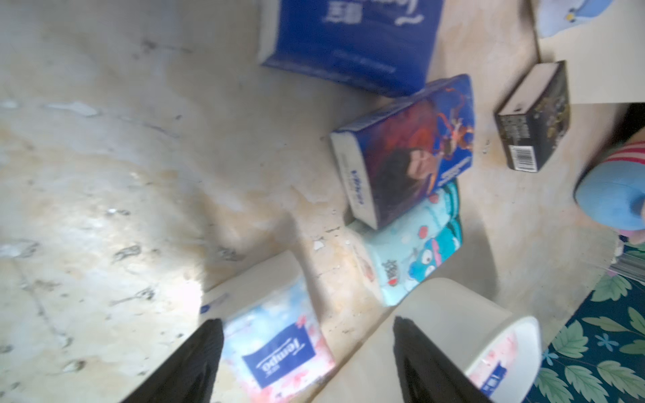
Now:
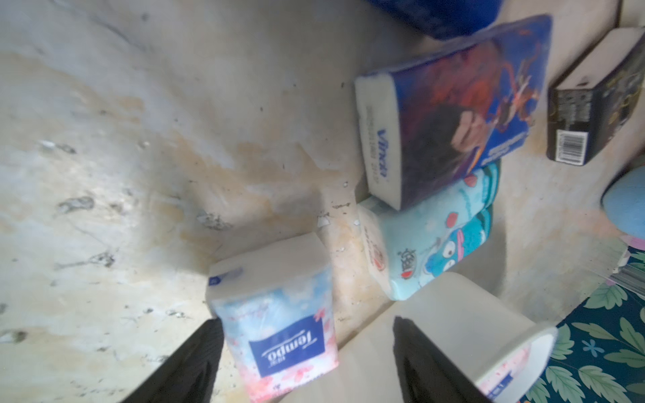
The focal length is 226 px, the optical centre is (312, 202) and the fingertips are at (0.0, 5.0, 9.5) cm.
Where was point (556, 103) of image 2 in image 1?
[502, 125]
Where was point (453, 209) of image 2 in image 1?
[422, 223]
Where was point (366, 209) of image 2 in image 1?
[352, 230]
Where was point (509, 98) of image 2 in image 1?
[448, 135]
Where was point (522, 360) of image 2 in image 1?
[510, 350]
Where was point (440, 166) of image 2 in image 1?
[402, 192]
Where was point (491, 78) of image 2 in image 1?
[429, 125]
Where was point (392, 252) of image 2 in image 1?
[376, 264]
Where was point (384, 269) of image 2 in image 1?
[374, 279]
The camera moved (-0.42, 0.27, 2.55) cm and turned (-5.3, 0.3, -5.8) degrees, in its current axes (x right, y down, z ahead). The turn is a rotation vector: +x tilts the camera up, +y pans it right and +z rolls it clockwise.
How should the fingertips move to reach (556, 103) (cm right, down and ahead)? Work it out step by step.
In image 1: (502, 125)
Lens distortion: small
Without the rotation = (502, 125) rotated by (5.3, -0.3, 5.8) degrees = (514, 122)
Parallax in x = 514 - 556 = -42 px
Pixels from centre = 514 - 312 = 202 px
Depth = (focal length * move right - pixels from centre * move ahead) / parallax = (226 * (-0.42) - 202 * 2.55) / (-42) = (-94.92 - 515.1) / (-42) = -610.02 / (-42) = 14.5 cm
Right of the camera: about 15.8 cm
Down from the camera: about -6.0 cm
From the fingertips = (right, down, depth) - fingertips = (15.8, -6.0, 14.5) - (0.0, 5.0, 9.5) = (15.8, -11.0, 5.0) cm
Between the fingers? no
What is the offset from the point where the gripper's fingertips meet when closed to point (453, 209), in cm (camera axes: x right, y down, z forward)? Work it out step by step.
In image 1: (422, 223)
Lens distortion: small
Without the rotation = (422, 223) rotated by (5.3, -0.3, 5.8) degrees = (418, 213)
Parallax in x = 418 - 453 = -35 px
Pixels from centre = 418 - 312 = 106 px
Depth = (focal length * move right - pixels from centre * move ahead) / parallax = (226 * (-0.42) - 106 * 2.55) / (-35) = (-94.92 - 270.3) / (-35) = -365.22 / (-35) = 10.4 cm
Right of the camera = (x - centre x) * depth / focal length = (453 - 312) * 10.4 / 226 = 6.5 cm
Down from the camera = (y - centre y) * depth / focal length = (209 - 202) * 10.4 / 226 = 0.3 cm
From the fingertips = (right, down, depth) - fingertips = (6.5, 0.3, 10.4) - (0.0, 5.0, 9.5) = (6.5, -4.7, 0.9) cm
Between the fingers? no
